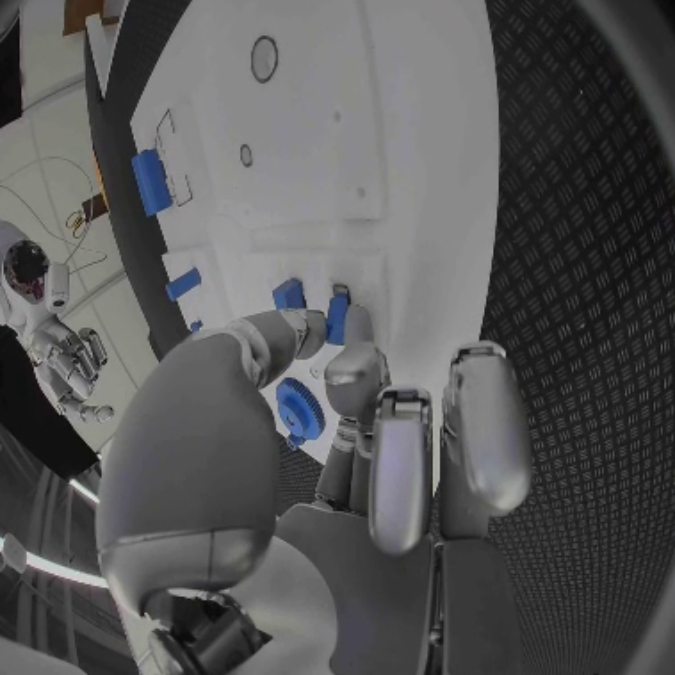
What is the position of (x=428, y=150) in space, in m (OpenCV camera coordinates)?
(0.040, -0.064, 0.091)

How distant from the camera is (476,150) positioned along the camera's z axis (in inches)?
3.21

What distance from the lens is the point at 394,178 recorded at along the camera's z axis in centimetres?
10.3

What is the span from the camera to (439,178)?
94 mm

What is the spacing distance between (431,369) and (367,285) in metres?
0.054

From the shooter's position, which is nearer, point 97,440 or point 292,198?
point 292,198

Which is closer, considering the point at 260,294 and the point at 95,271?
the point at 260,294

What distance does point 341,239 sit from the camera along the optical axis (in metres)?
0.131

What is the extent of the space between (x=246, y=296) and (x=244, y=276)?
0.017 metres

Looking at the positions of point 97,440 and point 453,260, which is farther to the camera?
point 97,440

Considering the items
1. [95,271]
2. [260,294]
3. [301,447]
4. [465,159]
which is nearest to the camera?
[465,159]

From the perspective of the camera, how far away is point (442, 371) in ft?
0.432

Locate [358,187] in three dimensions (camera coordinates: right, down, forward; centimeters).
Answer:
(1.1, -5.8, 11.0)

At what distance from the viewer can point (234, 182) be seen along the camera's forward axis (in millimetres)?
152

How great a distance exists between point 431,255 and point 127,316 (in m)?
2.205

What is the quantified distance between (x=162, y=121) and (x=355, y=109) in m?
0.184

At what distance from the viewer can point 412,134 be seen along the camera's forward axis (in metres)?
0.090

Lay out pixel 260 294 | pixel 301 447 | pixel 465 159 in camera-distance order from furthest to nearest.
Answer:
pixel 301 447, pixel 260 294, pixel 465 159

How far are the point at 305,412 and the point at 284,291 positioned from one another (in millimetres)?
101

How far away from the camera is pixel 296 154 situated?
0.118m

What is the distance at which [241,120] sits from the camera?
125 millimetres

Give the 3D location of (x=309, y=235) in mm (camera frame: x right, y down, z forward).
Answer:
(-16, -49, 141)
